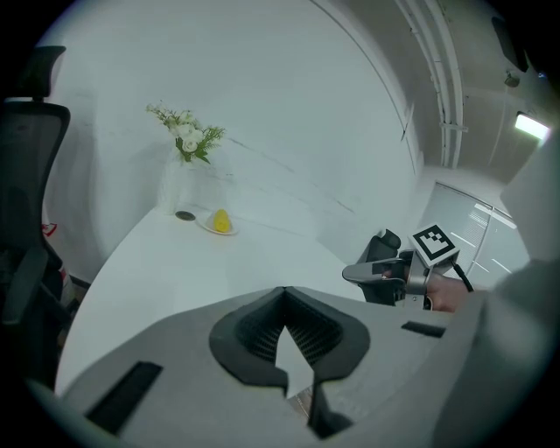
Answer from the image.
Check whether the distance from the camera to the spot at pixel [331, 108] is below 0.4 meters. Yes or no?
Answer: No
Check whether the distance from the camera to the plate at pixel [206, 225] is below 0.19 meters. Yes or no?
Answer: No
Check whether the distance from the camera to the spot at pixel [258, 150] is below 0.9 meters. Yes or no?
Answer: Yes
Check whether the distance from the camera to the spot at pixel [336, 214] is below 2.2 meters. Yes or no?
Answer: Yes
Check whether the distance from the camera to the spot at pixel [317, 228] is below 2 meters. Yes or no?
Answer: Yes
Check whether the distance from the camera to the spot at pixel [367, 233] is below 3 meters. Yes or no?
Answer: Yes
